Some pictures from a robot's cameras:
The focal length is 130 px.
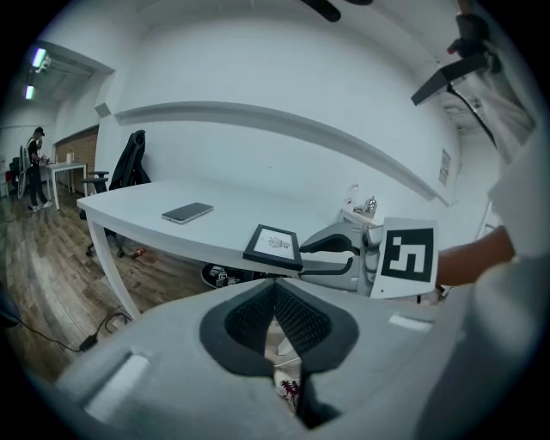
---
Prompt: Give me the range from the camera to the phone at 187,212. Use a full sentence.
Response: Looking through the camera, the phone at 187,212 is about 33.7 centimetres away.

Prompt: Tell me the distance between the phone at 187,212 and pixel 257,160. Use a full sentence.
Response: As the crow flies, the phone at 187,212 to pixel 257,160 is 103.1 centimetres.

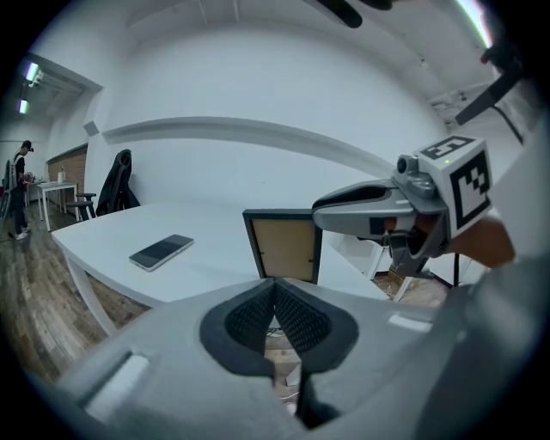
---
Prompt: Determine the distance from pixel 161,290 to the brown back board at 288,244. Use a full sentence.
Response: The distance of pixel 161,290 from the brown back board at 288,244 is about 22.6 centimetres.

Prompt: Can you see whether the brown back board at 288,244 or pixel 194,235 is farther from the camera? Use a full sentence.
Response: When the brown back board at 288,244 and pixel 194,235 are compared by camera distance, the farther is pixel 194,235.

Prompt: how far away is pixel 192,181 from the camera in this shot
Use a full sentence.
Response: The picture puts pixel 192,181 at a depth of 112.4 centimetres.

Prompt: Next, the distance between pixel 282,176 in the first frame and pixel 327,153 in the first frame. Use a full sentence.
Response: From pixel 282,176 in the first frame to pixel 327,153 in the first frame it is 51.6 centimetres.

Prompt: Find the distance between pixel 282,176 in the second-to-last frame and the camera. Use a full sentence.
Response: The distance between the lens and pixel 282,176 in the second-to-last frame is 125.7 centimetres.

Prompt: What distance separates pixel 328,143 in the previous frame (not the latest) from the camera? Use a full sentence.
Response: Measured from the camera, pixel 328,143 in the previous frame (not the latest) is 114.5 centimetres away.

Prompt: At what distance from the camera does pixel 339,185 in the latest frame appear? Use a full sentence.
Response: The camera sees pixel 339,185 in the latest frame at a depth of 122.2 centimetres.

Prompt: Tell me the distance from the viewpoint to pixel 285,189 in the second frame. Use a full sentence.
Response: Relative to the camera, pixel 285,189 in the second frame sits at a depth of 120.5 centimetres.

